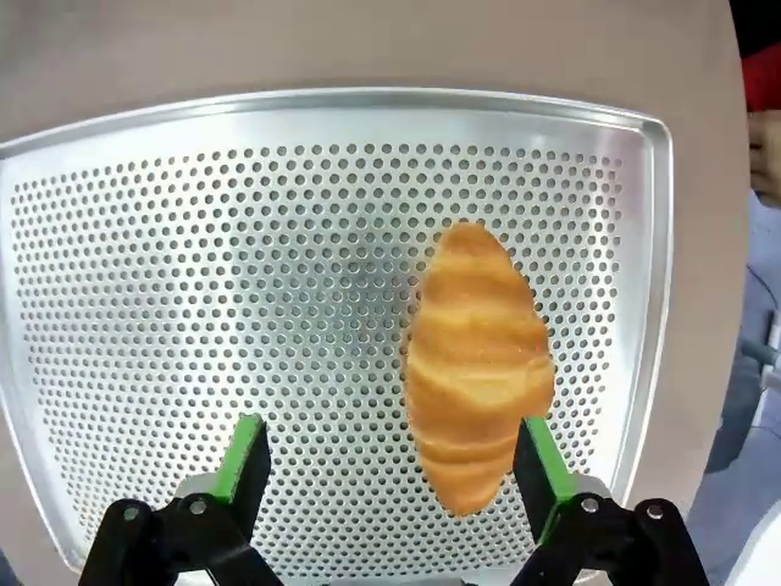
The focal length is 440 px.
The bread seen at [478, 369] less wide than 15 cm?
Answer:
yes
